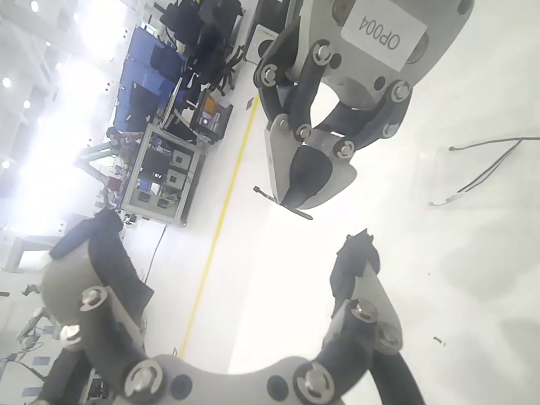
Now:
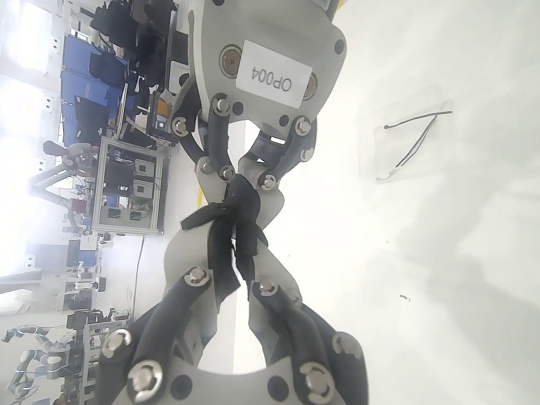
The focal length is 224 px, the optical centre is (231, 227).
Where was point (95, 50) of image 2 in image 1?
[159, 43]
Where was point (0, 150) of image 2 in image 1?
[58, 122]
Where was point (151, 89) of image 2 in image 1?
[202, 87]
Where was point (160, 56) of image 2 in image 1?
[218, 56]
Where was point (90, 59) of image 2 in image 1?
[153, 51]
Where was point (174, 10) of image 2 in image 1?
[240, 15]
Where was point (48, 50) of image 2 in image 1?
[117, 39]
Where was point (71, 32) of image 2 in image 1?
[141, 25]
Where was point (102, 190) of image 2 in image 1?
[138, 173]
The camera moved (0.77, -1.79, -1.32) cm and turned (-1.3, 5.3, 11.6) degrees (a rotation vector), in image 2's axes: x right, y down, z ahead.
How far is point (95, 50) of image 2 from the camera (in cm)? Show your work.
Match in image 1: (159, 43)
Lens distortion: small
With the camera's turn undone = (159, 43) rotated by (1.3, -5.3, -11.6) degrees = (95, 48)
Shift in y = 48 - 50 = -2 px, too small to triangulate
Depth: about 329.2 cm
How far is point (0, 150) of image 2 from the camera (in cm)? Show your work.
Match in image 1: (58, 122)
Lens distortion: small
With the camera's turn undone = (58, 122) rotated by (1.3, -5.3, -11.6) degrees = (0, 149)
Shift in y = 149 - 150 = -1 px, too small to triangulate
Depth: about 434.5 cm
